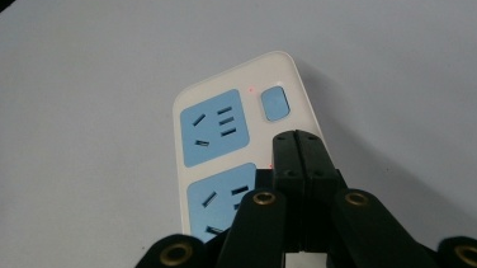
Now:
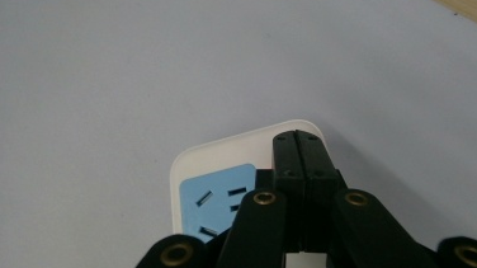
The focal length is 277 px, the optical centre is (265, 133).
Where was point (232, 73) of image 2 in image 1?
[227, 39]
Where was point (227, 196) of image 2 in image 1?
[217, 117]
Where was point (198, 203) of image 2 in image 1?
[194, 124]
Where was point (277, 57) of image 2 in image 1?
[264, 20]
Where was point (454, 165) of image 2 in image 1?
[423, 78]
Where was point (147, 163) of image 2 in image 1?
[160, 118]
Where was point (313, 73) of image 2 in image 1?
[295, 26]
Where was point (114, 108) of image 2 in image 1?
[134, 82]
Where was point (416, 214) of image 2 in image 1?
[390, 122]
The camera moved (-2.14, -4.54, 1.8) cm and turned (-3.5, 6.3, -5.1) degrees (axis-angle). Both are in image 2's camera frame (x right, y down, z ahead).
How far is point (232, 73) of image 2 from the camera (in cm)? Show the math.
Same point in image 1: (227, 39)
Lens distortion: small
Without the rotation = (227, 39) rotated by (3.5, -6.3, 5.1) degrees = (204, 13)
Disparity in y = 13 - 73 = -60 px
Pixels from centre = 13 - 133 = -120 px
Depth = (focal length * move down - pixels from centre * move ahead) / disparity = (277 * (-4.54) - (-120) * 1.8) / (-60) = (-1257.58 - (-216)) / (-60) = -1041.58 / (-60) = 17.4 cm
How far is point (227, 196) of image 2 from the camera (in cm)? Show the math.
Same point in image 1: (217, 117)
Lens distortion: small
Without the rotation = (217, 117) rotated by (3.5, -6.3, 5.1) degrees = (187, 94)
Disparity in y = 94 - 196 = -102 px
Pixels from centre = 94 - 133 = -39 px
Depth = (focal length * move down - pixels from centre * move ahead) / disparity = (277 * (-4.54) - (-39) * 1.8) / (-102) = (-1257.58 - (-70.2)) / (-102) = -1187.38 / (-102) = 11.6 cm
